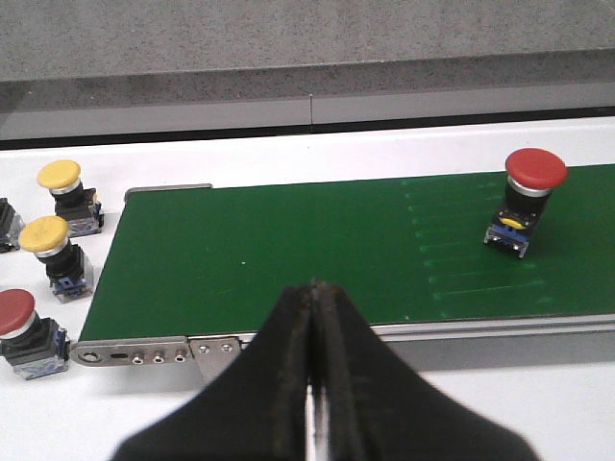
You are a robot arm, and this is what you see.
point (268, 118) camera depth: 58.1 centimeters
point (526, 58) vs point (552, 363) closest: point (552, 363)
point (339, 32) or point (35, 248) nearer camera: point (35, 248)
line length point (552, 363) to point (475, 241): 11.1 centimeters
range to point (205, 212): 40.5 centimeters
Euclidean distance point (205, 212) to point (339, 32): 30.5 centimeters
